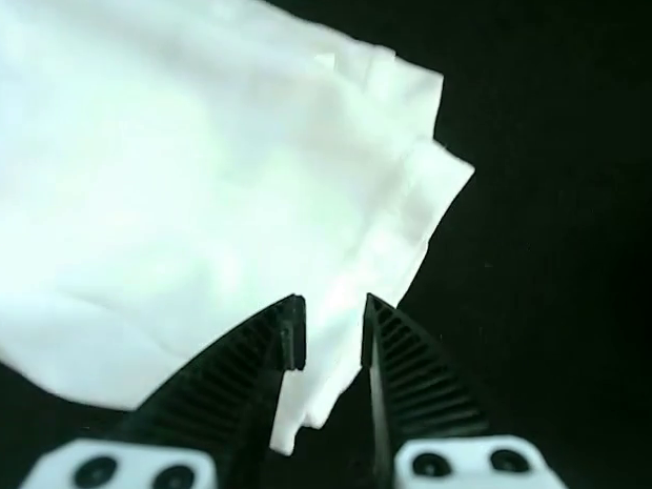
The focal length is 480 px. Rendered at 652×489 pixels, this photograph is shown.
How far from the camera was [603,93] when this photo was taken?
0.195 meters

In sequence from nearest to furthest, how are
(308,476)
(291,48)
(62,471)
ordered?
(62,471), (291,48), (308,476)

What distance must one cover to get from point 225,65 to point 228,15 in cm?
1.9

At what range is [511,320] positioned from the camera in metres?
0.213

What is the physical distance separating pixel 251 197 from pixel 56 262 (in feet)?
0.276

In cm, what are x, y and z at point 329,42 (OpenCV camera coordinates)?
(0.1, -7.6, 18.0)

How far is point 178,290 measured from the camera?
196mm

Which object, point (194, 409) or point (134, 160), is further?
point (134, 160)

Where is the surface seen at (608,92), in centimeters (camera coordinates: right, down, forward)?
(11.4, -6.2, 19.4)

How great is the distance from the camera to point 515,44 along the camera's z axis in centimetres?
19.0

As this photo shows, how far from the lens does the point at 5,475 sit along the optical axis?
221 mm

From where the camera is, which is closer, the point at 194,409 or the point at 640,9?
the point at 194,409

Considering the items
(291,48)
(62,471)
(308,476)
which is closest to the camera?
(62,471)

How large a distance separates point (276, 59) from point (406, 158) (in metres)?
0.062

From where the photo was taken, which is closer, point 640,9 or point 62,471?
point 62,471

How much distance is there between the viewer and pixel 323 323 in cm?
19.9

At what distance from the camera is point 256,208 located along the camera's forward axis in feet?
0.629

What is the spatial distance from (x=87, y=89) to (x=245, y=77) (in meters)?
0.062

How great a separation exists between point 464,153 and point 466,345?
85mm

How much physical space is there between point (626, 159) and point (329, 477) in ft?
0.629

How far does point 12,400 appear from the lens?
0.214 meters

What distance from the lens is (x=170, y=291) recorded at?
7.74 inches

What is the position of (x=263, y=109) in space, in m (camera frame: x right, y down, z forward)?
(-0.024, -0.052, 0.183)
